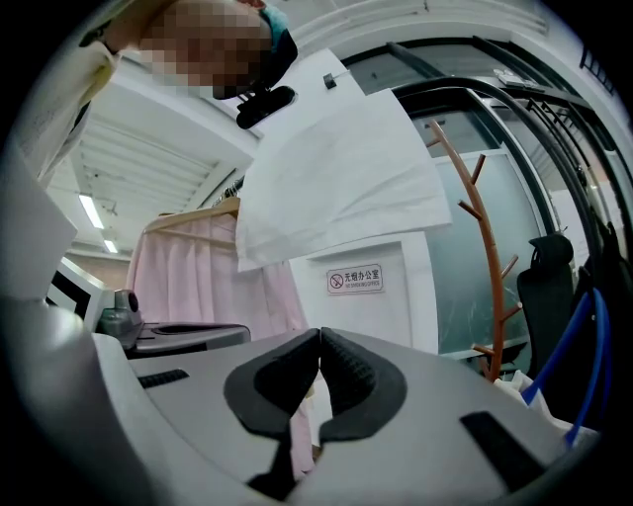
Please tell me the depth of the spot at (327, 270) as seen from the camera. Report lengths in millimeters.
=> 683 millimeters
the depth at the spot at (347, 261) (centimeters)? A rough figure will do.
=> 63 centimeters
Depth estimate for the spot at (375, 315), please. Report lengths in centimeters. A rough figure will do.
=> 55 centimeters
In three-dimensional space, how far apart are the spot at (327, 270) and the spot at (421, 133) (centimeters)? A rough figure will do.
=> 132 centimeters
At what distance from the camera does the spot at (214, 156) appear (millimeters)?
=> 1049 millimeters
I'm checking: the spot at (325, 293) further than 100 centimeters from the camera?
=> No
